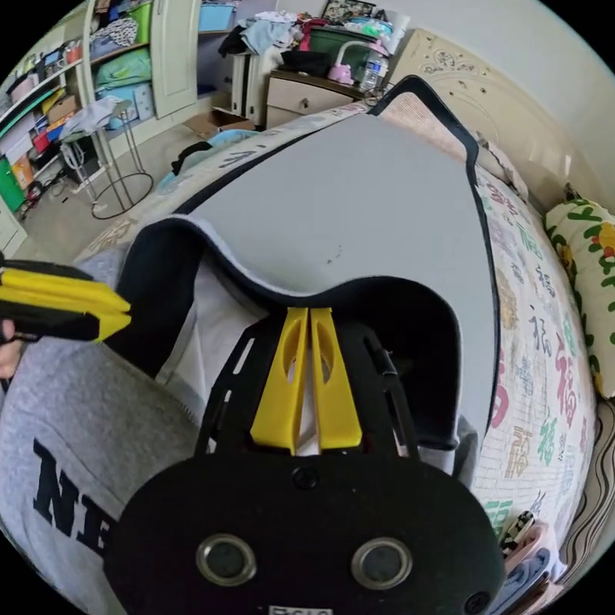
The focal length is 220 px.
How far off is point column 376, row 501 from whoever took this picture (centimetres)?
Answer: 3.7
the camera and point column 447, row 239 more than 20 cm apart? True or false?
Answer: true
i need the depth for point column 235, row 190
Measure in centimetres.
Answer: 27.6
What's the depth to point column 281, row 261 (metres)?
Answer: 0.231
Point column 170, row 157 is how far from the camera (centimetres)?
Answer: 104.6
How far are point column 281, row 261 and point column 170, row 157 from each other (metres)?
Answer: 1.505
